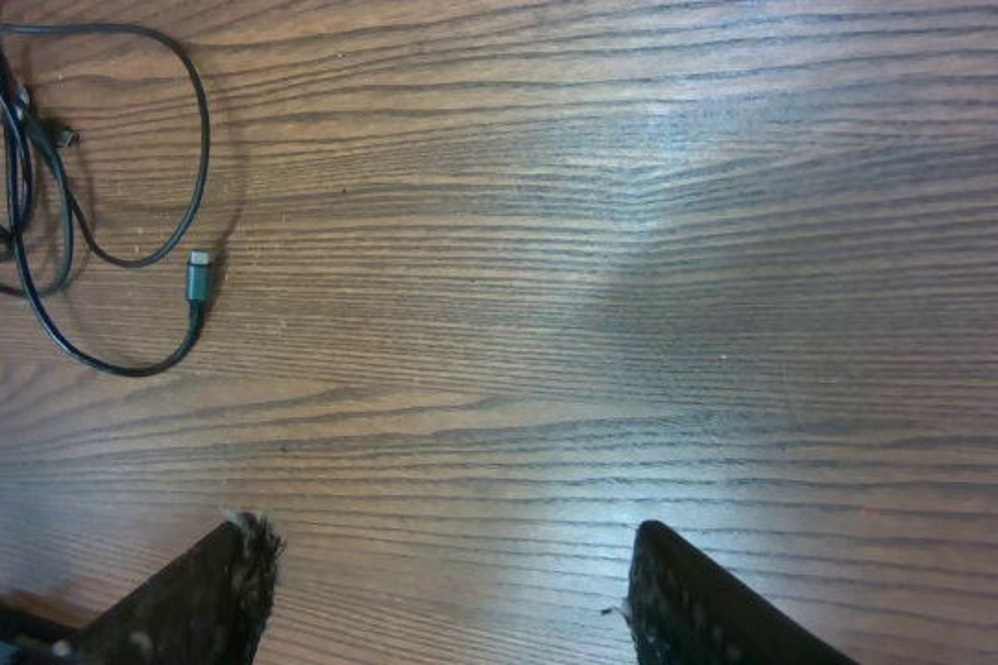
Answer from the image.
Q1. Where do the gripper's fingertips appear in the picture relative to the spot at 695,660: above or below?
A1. above

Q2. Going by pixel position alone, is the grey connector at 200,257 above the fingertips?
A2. yep

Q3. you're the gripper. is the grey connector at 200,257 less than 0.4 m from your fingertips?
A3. yep

